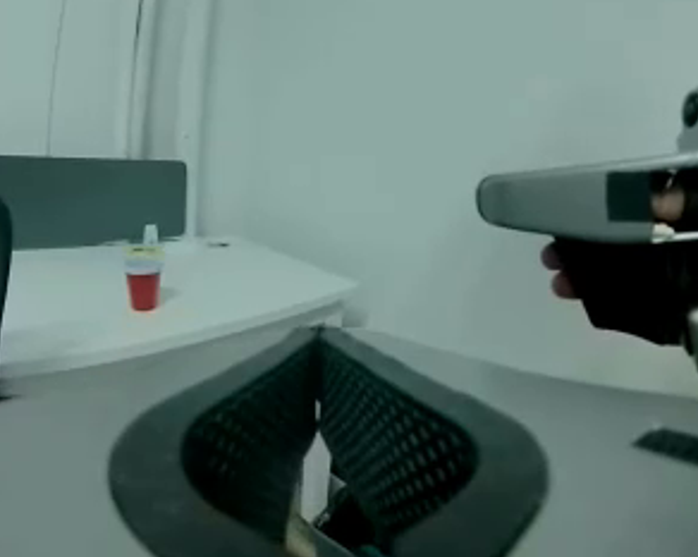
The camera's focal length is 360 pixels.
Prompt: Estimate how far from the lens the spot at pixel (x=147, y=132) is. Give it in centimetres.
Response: Approximately 100.1 centimetres.

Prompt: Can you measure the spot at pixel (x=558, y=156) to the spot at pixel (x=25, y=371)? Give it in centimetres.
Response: Close to 92.2 centimetres.

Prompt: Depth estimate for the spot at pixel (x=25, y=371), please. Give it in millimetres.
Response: About 402 millimetres from the camera.

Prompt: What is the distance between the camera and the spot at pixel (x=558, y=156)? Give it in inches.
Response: Its depth is about 23.8 inches.

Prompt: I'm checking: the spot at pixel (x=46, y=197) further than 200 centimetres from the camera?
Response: no

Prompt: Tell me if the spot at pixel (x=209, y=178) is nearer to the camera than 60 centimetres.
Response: no

